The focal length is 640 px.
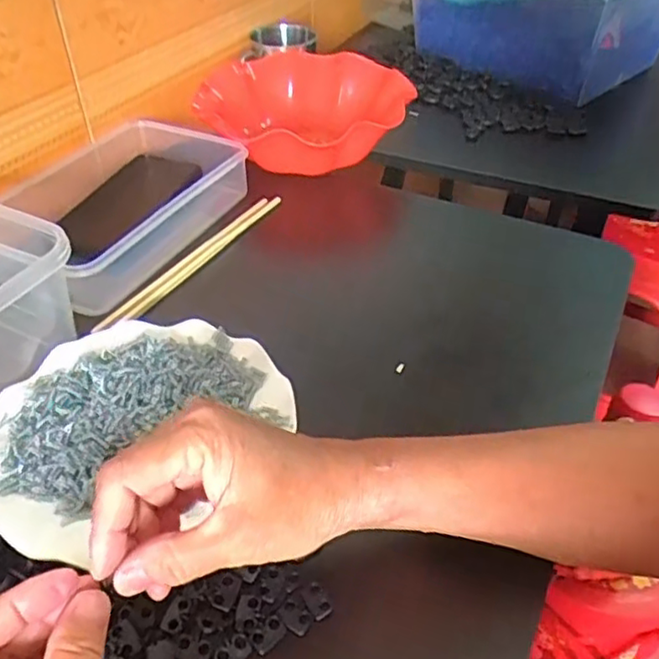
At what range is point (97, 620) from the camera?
0.256m

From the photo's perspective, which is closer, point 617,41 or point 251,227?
point 251,227

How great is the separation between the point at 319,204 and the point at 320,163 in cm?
4.3

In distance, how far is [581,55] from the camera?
0.752 m

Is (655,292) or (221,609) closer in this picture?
(221,609)

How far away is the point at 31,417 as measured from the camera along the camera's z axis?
399 mm

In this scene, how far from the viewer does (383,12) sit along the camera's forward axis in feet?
3.727

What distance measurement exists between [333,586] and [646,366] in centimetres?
127.6

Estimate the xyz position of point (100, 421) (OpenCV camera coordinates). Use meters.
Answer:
(-0.140, 0.056, 0.394)

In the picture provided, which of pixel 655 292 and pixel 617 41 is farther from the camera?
pixel 655 292

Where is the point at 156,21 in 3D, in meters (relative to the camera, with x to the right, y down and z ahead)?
(-0.183, -0.326, 0.682)

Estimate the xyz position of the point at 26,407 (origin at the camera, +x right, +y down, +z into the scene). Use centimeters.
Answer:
(-19.0, 4.9, 40.4)

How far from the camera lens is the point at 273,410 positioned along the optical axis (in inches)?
16.02

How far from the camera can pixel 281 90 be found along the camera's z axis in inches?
30.29

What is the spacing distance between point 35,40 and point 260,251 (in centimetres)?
26.2

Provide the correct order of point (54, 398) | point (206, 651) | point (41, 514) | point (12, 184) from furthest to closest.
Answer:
1. point (12, 184)
2. point (54, 398)
3. point (41, 514)
4. point (206, 651)

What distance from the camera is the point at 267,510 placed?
0.272 m

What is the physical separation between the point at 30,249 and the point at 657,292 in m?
1.009

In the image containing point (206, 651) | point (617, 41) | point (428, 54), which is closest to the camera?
point (206, 651)

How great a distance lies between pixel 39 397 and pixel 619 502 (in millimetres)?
343

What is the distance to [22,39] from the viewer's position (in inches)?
21.32

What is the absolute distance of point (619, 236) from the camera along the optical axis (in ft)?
3.757

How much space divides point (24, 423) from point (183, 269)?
226 mm
